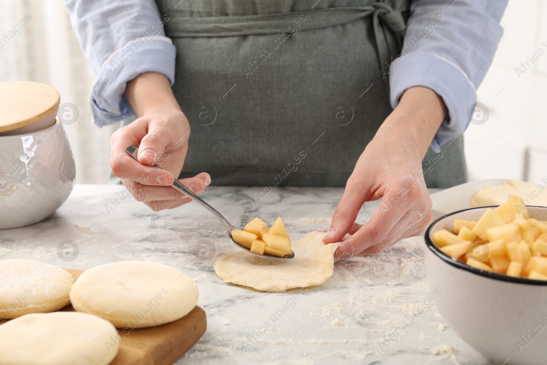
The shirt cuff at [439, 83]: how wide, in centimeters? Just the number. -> 10.7
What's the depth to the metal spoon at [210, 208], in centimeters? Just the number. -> 70.2
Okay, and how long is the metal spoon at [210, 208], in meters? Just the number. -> 0.197
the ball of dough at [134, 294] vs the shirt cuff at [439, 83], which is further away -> shirt cuff
